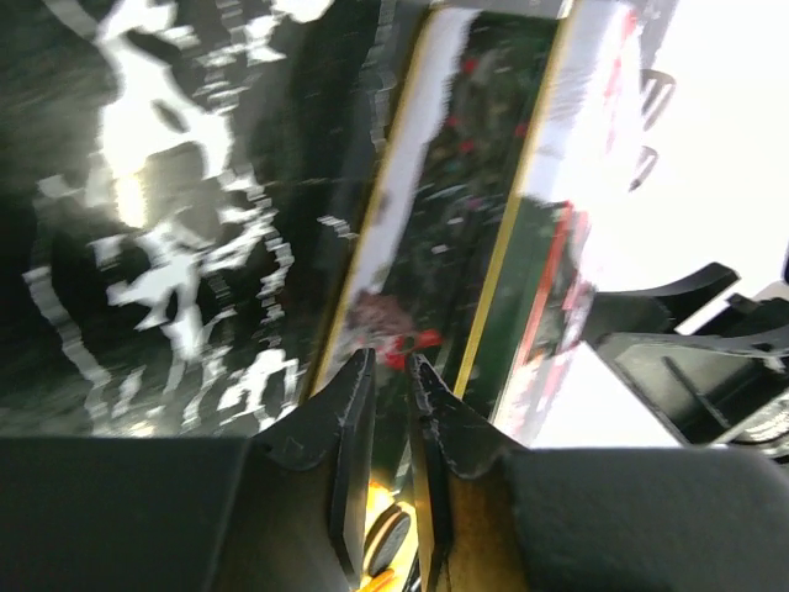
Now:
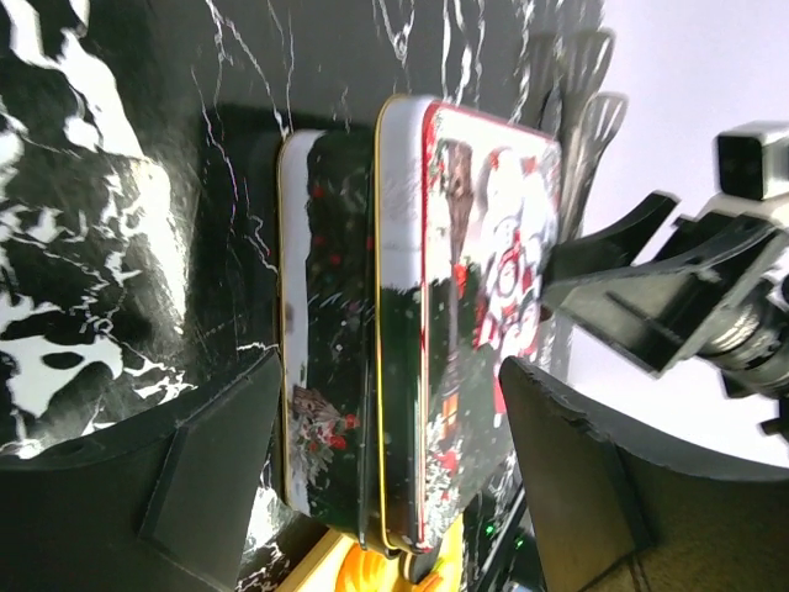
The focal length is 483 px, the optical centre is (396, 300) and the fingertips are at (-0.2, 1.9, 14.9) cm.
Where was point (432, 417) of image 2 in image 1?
[527, 361]
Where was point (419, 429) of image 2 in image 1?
[514, 370]
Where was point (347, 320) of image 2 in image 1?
[462, 217]
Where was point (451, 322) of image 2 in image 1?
[562, 266]
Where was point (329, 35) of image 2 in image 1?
out of view
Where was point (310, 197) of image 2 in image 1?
[455, 71]
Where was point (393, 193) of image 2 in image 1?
[568, 91]
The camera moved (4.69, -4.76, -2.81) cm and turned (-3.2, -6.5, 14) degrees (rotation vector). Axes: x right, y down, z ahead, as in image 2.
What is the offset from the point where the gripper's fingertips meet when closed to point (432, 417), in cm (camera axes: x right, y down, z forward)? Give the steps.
Same point in image 1: (527, 361)
Lens distortion: small
With the camera's turn undone = (527, 361) rotated by (3.2, 6.5, -14) degrees = (595, 294)
Shift in x = 595 − 432 = 163 px
Pixels from centre = 595 − 396 = 199 px
Depth = (focal length × move right − pixels from centre × move ahead) / shift = (483 × 4.69 − 199 × (-2.81)) / 163 = (2265.27 − (-559.19)) / 163 = 2824.46 / 163 = 17.3 cm
Right of the camera = (x − centre x) × depth / focal length = (432 − 396) × 17.3 / 483 = 1.3 cm
Down from the camera = (y − centre y) × depth / focal length = (417 − 300) × 17.3 / 483 = 4.2 cm
From the fingertips = (right, down, depth) − fingertips = (1.3, 4.2, 17.3) − (-0.2, 1.9, 14.9) = (1.5, 2.3, 2.4) cm
Would the fingertips close on that exact spot? no
